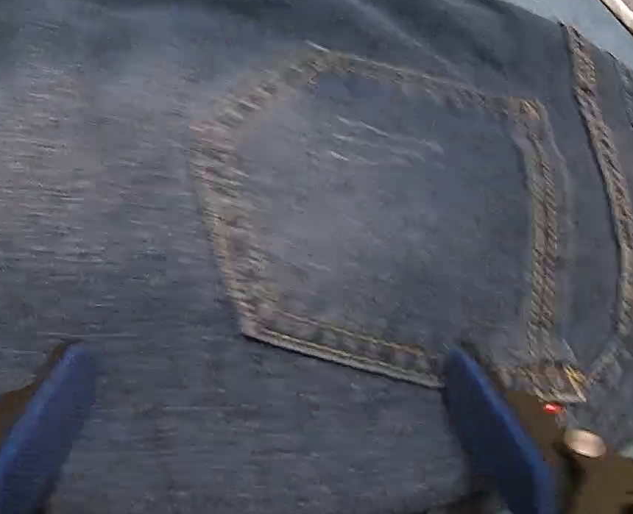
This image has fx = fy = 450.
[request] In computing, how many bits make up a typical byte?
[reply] Eight bits
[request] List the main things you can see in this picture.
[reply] Denim jeans, back pocket, blue gripper fingers
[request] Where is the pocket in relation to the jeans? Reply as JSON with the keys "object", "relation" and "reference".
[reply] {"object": "pocket", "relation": "on", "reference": "jeans"}
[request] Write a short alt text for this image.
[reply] Gripper over faded blue jeans with a stitched pocket
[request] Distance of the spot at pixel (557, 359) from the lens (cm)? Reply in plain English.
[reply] Around 13.4 centimetres.
